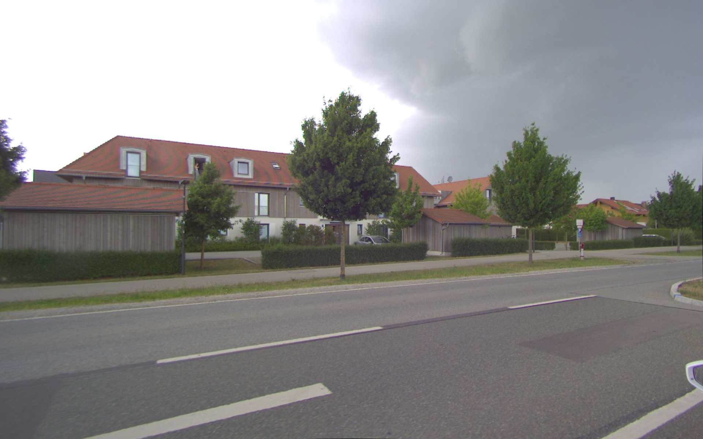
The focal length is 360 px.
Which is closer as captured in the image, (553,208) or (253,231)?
(553,208)

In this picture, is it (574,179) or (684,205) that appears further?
(684,205)

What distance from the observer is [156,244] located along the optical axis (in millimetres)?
17067

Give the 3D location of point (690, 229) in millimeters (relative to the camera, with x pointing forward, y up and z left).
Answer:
(48256, -1013, -45007)

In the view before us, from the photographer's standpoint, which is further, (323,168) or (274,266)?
(274,266)

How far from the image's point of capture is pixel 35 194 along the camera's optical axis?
15666 millimetres

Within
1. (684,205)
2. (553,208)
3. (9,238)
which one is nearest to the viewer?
(9,238)

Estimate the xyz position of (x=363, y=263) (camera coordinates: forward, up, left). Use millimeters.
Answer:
(19930, -2205, -479)

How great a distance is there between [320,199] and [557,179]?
12869 mm

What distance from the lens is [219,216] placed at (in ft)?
67.6

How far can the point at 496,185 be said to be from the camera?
20.7m

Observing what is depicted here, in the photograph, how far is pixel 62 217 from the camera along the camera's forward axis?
15.4 metres

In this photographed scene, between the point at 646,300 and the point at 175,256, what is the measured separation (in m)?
17.0

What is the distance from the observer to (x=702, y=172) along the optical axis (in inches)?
1322

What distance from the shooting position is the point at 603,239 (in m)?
35.2

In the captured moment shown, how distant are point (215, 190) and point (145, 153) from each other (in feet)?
52.8

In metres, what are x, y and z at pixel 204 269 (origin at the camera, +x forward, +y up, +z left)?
(19.24, -2.41, 7.97)

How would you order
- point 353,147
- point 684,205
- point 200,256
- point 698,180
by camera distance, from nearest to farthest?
point 353,147 → point 200,256 → point 684,205 → point 698,180

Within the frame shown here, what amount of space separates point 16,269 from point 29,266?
0.48 metres

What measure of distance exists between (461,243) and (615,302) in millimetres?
18318

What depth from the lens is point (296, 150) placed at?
14100mm

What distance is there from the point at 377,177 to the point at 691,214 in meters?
30.5

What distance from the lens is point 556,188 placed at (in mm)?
18492
